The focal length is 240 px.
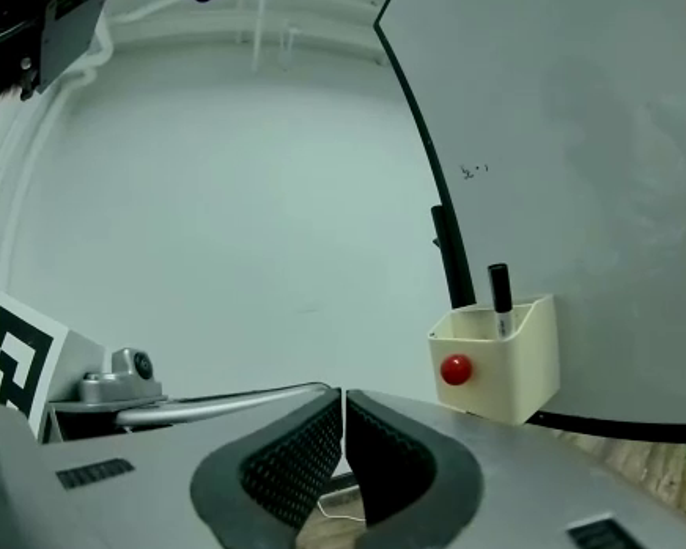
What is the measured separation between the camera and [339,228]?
1648 mm

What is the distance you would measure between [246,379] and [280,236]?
3.018ft

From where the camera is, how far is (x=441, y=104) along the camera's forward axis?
35.1cm

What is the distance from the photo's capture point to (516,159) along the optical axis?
25.1 cm

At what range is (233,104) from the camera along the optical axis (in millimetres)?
1542

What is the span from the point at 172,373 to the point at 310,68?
9.081ft

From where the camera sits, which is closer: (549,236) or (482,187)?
(549,236)

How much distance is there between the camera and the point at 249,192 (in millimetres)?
1481

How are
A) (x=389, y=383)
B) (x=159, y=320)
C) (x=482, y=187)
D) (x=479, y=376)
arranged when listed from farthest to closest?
(x=389, y=383)
(x=159, y=320)
(x=482, y=187)
(x=479, y=376)

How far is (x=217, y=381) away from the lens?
1.250m

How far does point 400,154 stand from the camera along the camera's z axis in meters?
1.966

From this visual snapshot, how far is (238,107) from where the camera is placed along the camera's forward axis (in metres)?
1.550

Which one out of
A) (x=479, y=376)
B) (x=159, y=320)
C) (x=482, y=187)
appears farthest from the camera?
(x=159, y=320)

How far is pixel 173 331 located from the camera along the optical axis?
1.215 metres

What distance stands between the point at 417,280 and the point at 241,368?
137.4 cm

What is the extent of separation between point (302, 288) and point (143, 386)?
1.369 metres

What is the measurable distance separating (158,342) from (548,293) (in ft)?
5.518

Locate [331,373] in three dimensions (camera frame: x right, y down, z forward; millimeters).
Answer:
(-75, 640, 1469)

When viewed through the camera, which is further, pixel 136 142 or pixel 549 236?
pixel 136 142

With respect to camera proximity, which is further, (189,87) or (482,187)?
(189,87)

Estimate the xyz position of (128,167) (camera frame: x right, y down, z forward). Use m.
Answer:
(-1.492, -0.738, 1.222)

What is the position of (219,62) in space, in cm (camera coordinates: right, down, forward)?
(-110.3, -190.1, 154.1)

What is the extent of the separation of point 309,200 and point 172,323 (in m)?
1.189
